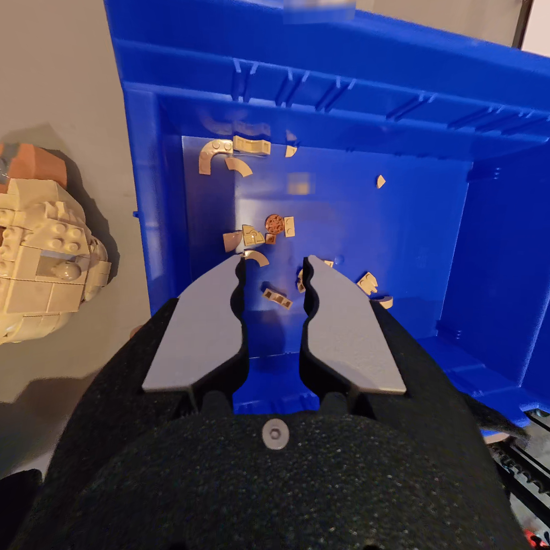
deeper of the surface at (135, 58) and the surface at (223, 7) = surface at (135, 58)
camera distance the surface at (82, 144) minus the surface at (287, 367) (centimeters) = -5.5
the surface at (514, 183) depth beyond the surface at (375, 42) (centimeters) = 10.3
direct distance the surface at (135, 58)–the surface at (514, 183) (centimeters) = 27.3
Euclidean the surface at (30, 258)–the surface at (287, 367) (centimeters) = 18.5
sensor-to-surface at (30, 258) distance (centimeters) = 11.1
